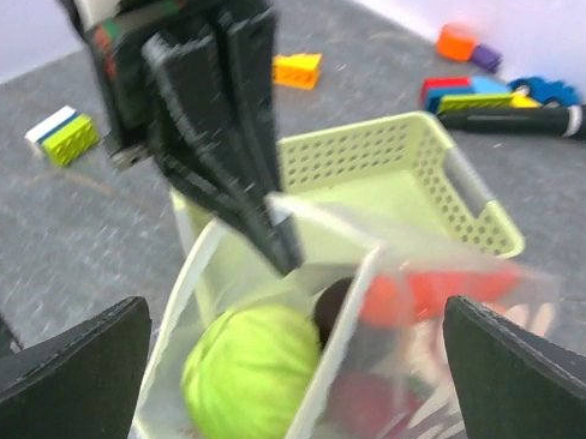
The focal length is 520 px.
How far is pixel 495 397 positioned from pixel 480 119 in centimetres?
61.2

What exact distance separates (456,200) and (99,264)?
38.5 centimetres

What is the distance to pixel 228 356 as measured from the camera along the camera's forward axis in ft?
0.992

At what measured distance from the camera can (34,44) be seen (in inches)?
32.96

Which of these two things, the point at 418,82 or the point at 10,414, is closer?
the point at 10,414

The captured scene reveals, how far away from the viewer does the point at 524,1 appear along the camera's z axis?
2.334 feet

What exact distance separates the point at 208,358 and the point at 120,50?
0.194 m

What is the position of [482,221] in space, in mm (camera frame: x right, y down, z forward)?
(187, 2, 508)

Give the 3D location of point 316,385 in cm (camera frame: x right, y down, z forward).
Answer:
(0.9, 6.5, 20.0)

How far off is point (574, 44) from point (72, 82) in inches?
27.24

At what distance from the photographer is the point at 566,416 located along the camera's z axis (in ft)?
0.259

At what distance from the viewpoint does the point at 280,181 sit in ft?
0.750

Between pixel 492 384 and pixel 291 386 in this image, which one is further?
pixel 291 386

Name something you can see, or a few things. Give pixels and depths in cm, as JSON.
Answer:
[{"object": "cabbage", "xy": [247, 376], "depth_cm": 29.3}]

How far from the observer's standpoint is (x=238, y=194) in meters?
0.221

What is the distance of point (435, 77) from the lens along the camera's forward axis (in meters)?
0.762

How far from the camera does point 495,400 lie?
0.357ft

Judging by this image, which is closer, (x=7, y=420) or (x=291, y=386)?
(x=7, y=420)
